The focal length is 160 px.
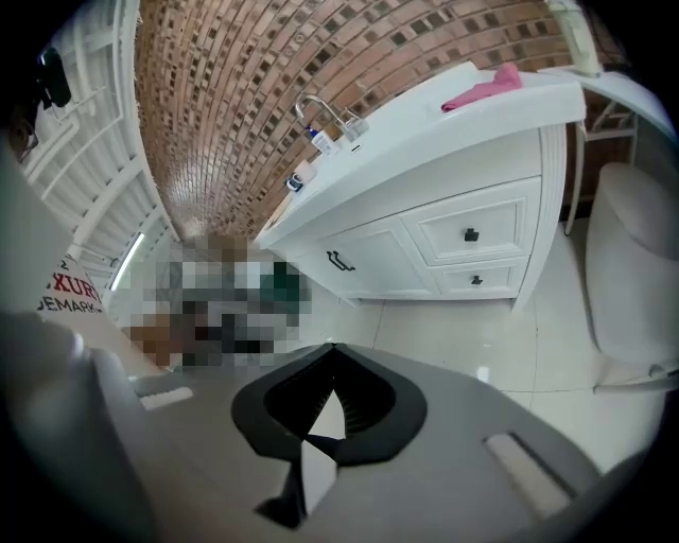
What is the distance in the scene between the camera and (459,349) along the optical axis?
0.548 m

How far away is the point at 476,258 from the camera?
0.367m

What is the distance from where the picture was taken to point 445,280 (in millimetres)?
509

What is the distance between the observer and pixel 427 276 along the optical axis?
1.749 ft

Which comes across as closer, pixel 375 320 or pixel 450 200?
pixel 450 200

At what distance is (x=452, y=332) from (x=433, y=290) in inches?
9.45

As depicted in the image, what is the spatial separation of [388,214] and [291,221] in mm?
287

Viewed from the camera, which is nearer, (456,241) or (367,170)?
(367,170)

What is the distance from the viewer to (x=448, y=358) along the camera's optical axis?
560 millimetres

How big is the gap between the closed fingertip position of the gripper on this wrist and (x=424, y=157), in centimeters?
29.4

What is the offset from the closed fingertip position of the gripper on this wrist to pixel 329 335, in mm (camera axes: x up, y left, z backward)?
(-481, 64, -1065)

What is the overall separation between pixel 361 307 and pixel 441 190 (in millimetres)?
935

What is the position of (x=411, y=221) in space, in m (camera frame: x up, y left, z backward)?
(0.114, -0.182, -0.374)

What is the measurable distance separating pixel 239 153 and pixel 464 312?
1.788m

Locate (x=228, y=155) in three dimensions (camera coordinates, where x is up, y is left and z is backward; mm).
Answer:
(927, 917, -1017)

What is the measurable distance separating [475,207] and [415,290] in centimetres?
44.6

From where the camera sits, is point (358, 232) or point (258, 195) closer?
point (358, 232)

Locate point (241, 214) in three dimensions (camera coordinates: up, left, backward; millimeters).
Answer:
(628, 1181, -1720)

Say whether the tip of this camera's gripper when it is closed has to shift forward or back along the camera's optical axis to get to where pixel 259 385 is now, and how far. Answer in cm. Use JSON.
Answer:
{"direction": "back", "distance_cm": 5.1}

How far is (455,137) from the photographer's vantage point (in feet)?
0.540

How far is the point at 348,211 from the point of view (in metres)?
0.421

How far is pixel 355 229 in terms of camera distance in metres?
0.477

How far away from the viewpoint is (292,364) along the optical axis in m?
0.079

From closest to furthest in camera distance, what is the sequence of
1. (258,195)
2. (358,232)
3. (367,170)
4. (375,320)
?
1. (367,170)
2. (358,232)
3. (375,320)
4. (258,195)

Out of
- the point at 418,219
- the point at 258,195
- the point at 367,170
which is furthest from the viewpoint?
the point at 258,195

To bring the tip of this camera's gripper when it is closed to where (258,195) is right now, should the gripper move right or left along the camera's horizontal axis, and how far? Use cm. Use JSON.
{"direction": "left", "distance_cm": 75.4}

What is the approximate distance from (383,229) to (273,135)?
0.997 m
